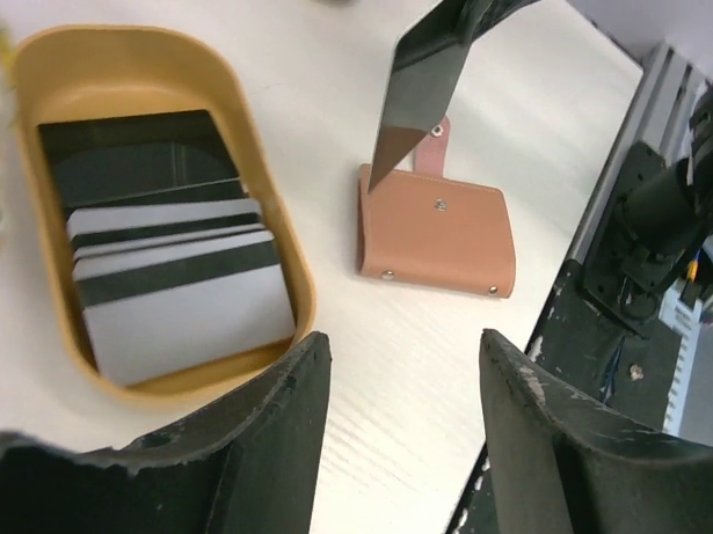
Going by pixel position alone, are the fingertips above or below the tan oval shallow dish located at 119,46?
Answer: below
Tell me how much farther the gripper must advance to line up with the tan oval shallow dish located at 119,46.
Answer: 0.175 m
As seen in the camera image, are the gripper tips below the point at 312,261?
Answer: yes
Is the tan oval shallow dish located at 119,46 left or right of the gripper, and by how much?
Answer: left by 0.146 m
